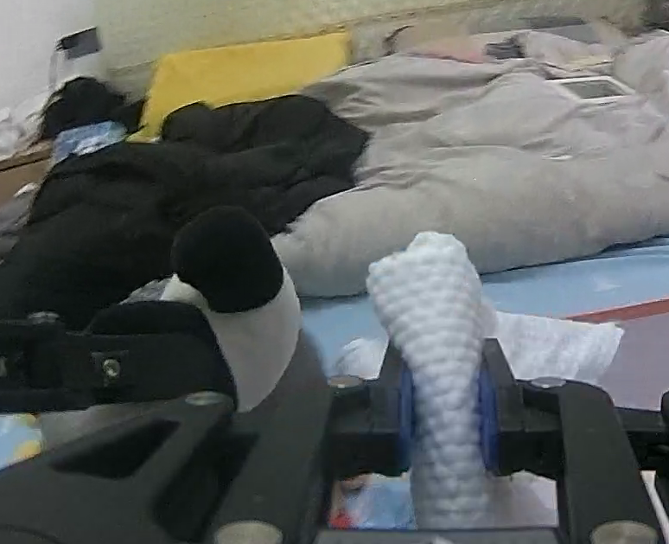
(1) What's the camera's distance to the spot at [596, 442]? Answer in centimetres.
Solution: 7.6 cm
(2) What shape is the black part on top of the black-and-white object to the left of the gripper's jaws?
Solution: Rounded, like a dome
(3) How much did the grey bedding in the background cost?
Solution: Can't tell from the photo
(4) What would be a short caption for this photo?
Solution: Robot gripper holding white textured cloth
(5) what's the real distance the point at pixel [433, 323] to the point at pixel [247, 306]
Answer in centimetres.
Solution: 8.4 cm
